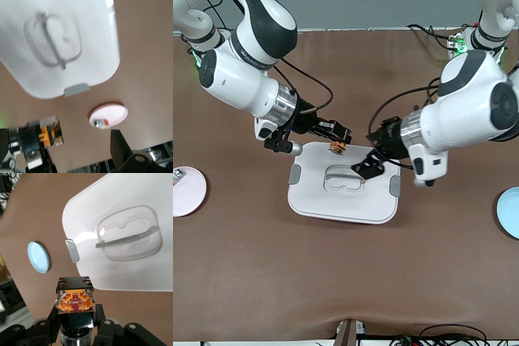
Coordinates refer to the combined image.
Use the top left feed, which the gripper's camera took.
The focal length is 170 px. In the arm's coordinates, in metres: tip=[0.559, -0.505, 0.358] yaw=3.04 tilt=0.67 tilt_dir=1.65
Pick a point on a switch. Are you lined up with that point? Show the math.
Switch: pixel (48, 131)
Where the gripper would land, going straight down: (47, 29)
Gap right in the image ~ -0.013 m
Gap up in the image ~ -0.060 m
Image right, in the arm's axes = (cos(yaw), sin(yaw)) = (cos(3.04), sin(3.04)) = (-0.995, 0.101)
Image up, in the arm's axes = (-sin(yaw), cos(yaw)) = (-0.101, -0.995)
Move = gap right * image right + gap up * image up = -0.013 * (-0.995, 0.101) + (-0.060) * (-0.101, -0.995) = (0.019, 0.058) m
Target = tip + move = (0.559, -0.505) + (0.019, 0.058) = (0.578, -0.447) m
Length of the move = sqrt(0.019**2 + 0.058**2) = 0.061 m
Lined up (within 0.02 m)? 0.061 >= 0.02, so no
